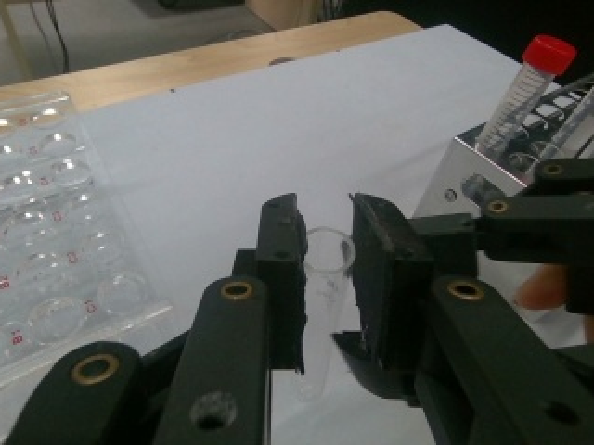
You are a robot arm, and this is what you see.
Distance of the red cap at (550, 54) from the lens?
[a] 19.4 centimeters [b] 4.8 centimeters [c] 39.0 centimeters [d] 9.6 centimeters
a
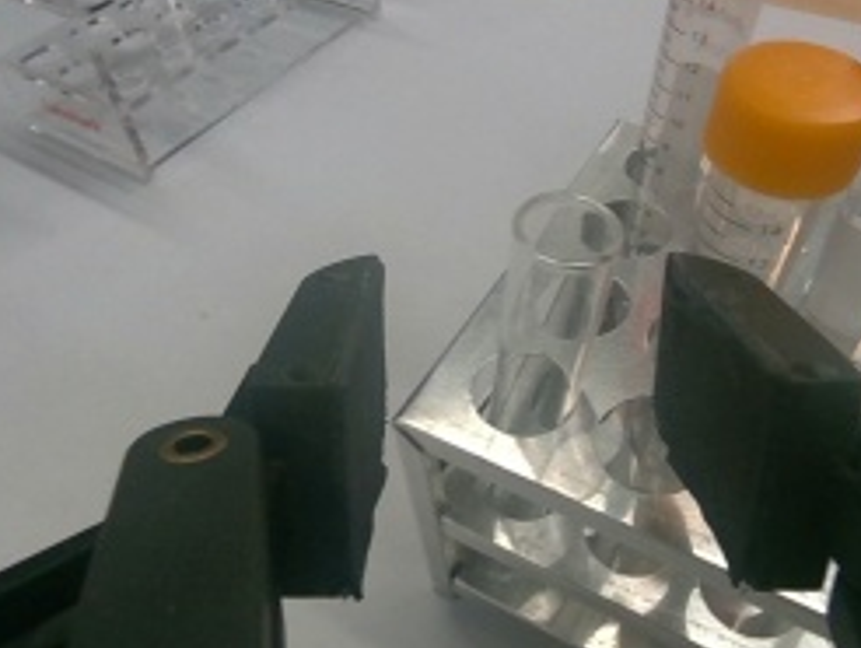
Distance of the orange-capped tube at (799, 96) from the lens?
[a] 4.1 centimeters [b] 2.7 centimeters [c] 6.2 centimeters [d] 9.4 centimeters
d
